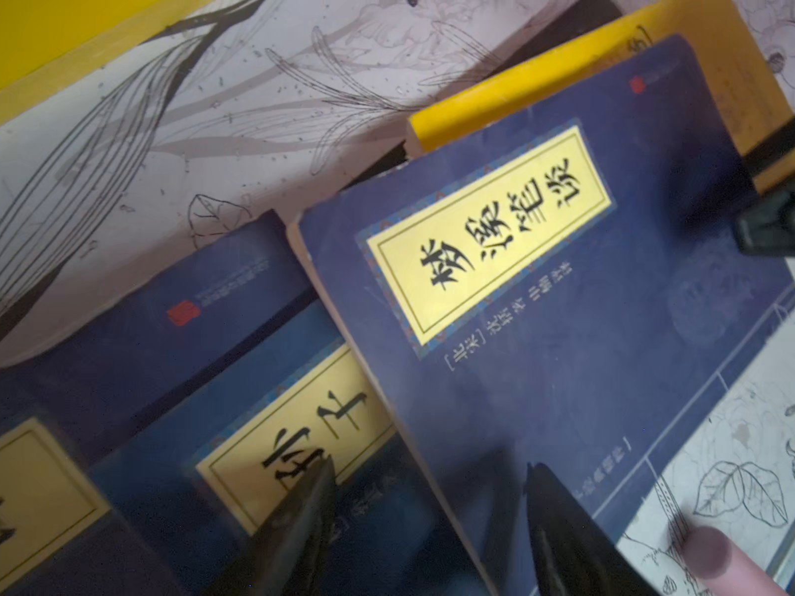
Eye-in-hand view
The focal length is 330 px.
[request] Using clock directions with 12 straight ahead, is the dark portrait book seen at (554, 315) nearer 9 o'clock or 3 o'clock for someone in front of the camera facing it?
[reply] 9 o'clock
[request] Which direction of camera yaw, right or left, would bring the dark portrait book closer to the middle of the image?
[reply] right
